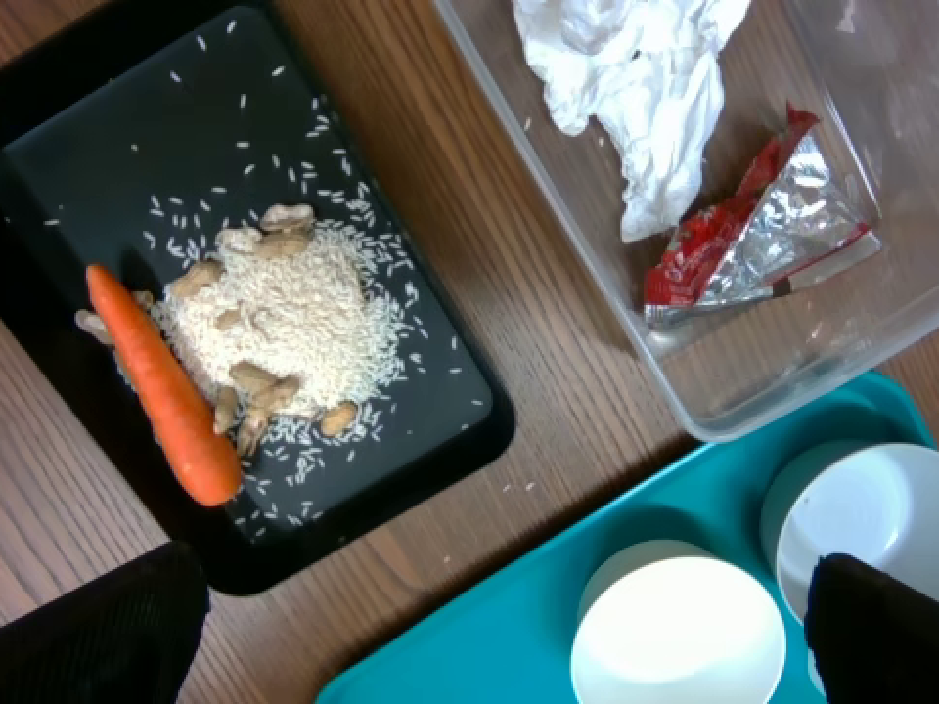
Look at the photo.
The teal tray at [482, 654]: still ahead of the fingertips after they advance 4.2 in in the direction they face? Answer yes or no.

yes

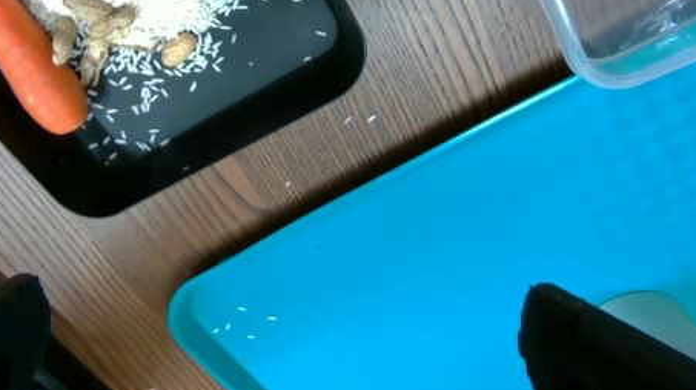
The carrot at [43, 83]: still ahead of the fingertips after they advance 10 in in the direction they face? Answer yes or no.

no

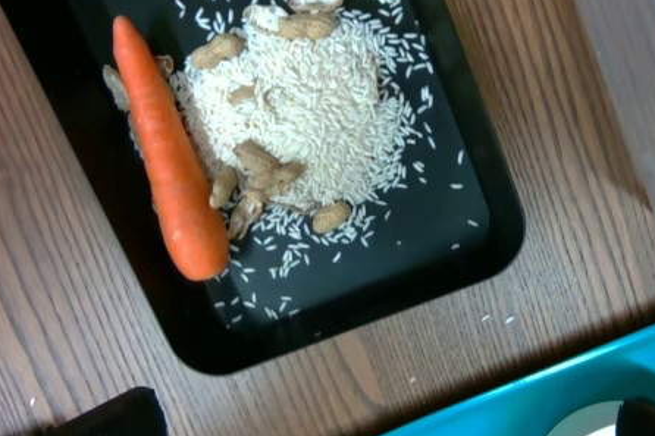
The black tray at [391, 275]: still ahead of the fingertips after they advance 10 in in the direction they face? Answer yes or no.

no

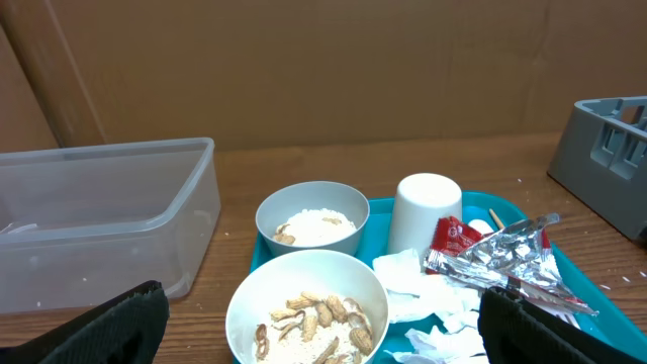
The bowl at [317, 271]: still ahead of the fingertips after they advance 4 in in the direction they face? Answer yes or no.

yes

